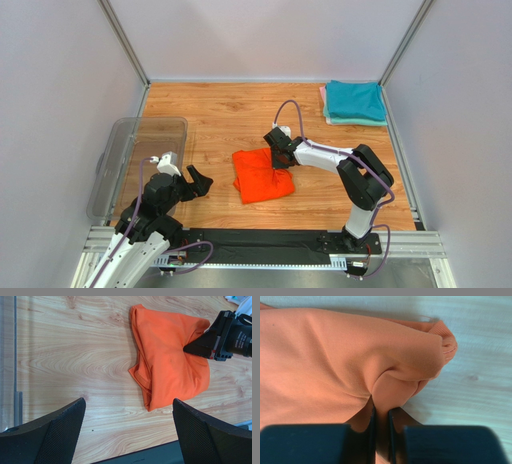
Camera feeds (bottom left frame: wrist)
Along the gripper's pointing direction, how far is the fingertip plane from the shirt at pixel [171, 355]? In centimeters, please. 18.1 cm
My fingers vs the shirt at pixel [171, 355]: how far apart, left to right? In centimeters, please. 9.3 cm to the right
